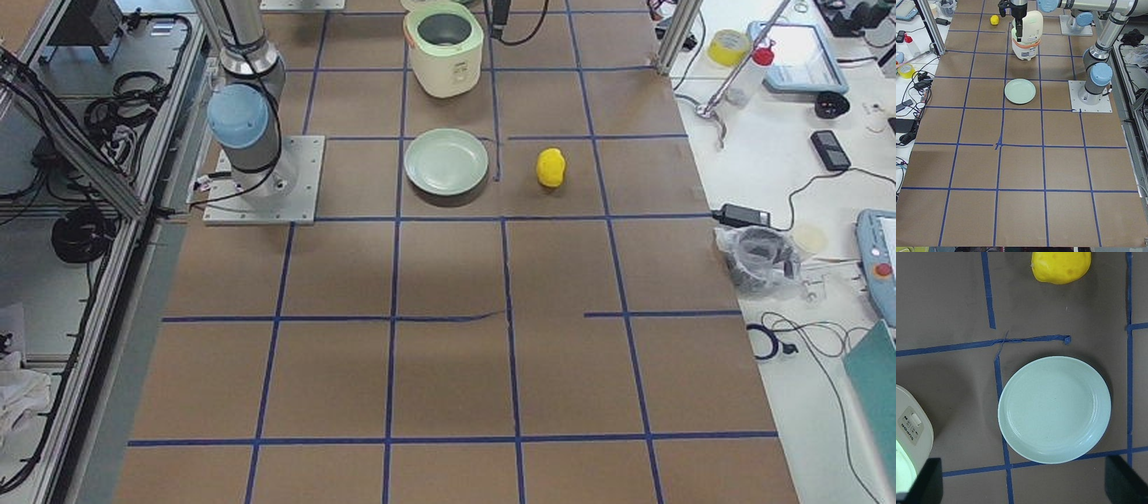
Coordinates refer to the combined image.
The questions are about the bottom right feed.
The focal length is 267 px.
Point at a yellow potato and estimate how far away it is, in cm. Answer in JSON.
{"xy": [1060, 260], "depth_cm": 38.7}
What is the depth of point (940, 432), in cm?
49.1
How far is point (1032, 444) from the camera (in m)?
0.492
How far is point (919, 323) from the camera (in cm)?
44.8
